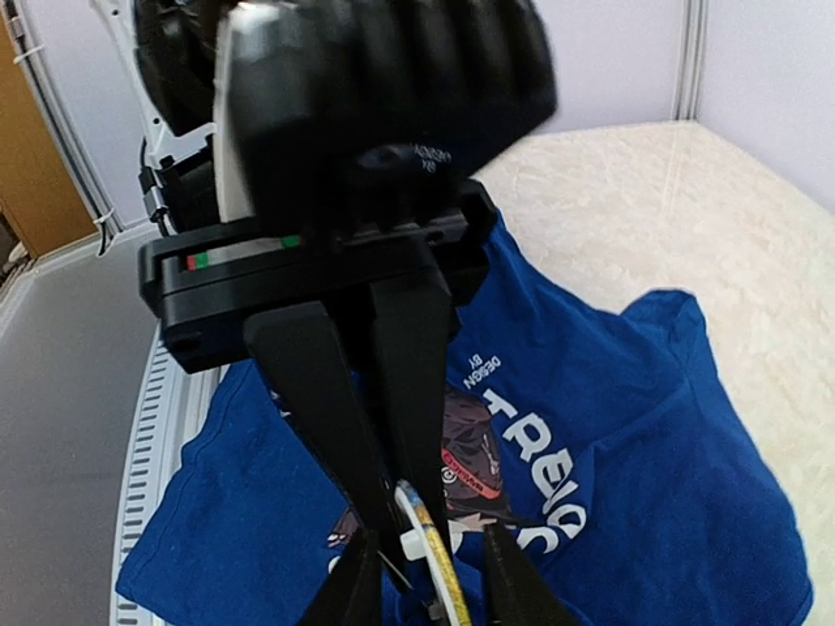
What is the forward (approach-axis) distance from the jaw tips to the garment located at <636, 489>, in centimetres? A rough figure will do. Number only.
11
The garment located at <636, 489> sideways from the fingers: how far, in centimetres? A rough figure will do. Number only. Count right as positive.
13
